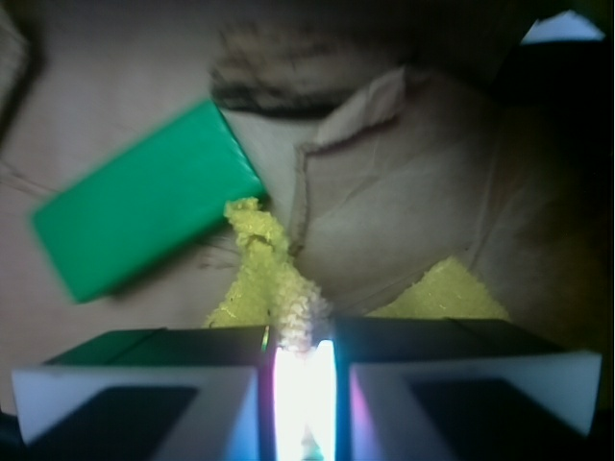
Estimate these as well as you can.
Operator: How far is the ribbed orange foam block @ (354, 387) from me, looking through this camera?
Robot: not in the image
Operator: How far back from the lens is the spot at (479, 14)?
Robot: 7.8 centimeters
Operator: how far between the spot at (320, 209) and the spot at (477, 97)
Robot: 5.1 centimeters
